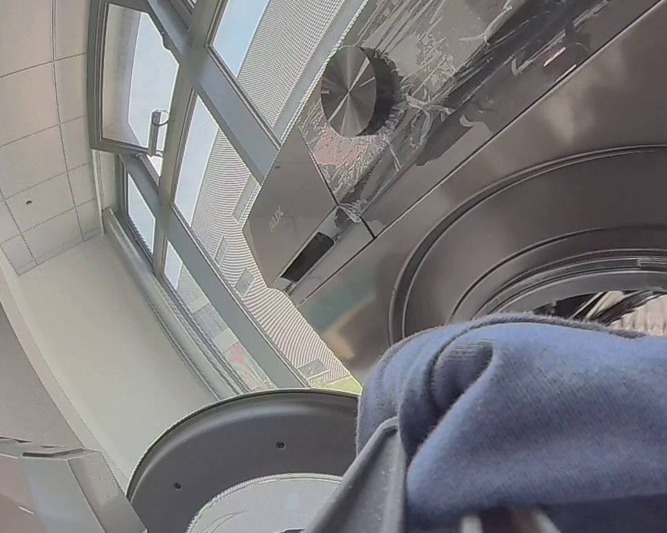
The z-distance from the camera to pixel (282, 506) is thirty-four centimetres.
The z-distance from the camera to pixel (137, 374) is three hundred forty-seven centimetres.
In the depth comparison of pixel (519, 98) and pixel (139, 11), the closer one is pixel (519, 98).
Subtracting the depth of pixel (398, 232) from that of pixel (267, 485) gives nine centimetres.
Seen from the camera, pixel (581, 186) lies at a depth of sixteen centimetres.
Pixel (137, 374) lies at a distance from pixel (398, 232) of about three hundred ninety-five centimetres.
